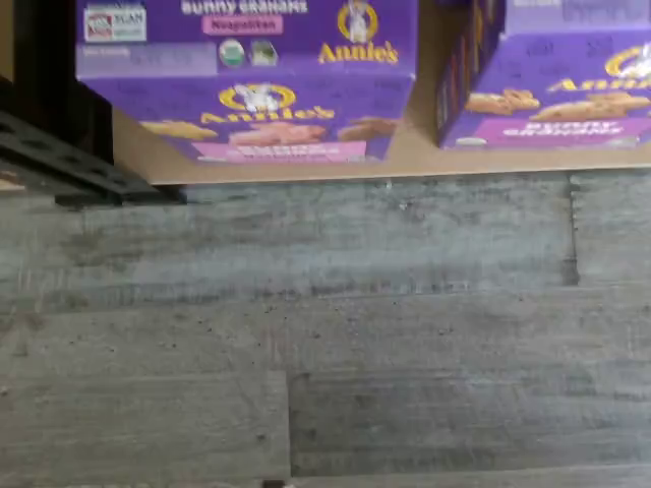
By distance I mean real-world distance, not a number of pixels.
Tell me the distance between pixel (539, 293) and pixel (432, 171). Reply in plain English. -> Roughly 144 mm in a straight line.
What's the z-distance of pixel (82, 212) from the camera? Reply in plain English. -> About 525 mm from the camera.
What's the distance to pixel (410, 141) from the camera position? Reply in plain English. -> Roughly 444 mm from the viewpoint.
Please compute the straight-line distance between pixel (82, 212) and pixel (542, 211). Reply in plain English. -> I'd say 386 mm.
From the camera's viewpoint, is pixel (432, 171) closer in than pixel (516, 18)? Return a boolean. -> false
What distance is pixel (211, 151) from the camera at? Reply in plain English. -> Around 391 mm.
Compute the depth of pixel (539, 293) in camera coordinates. Reply in plain English. -> That's 502 mm.
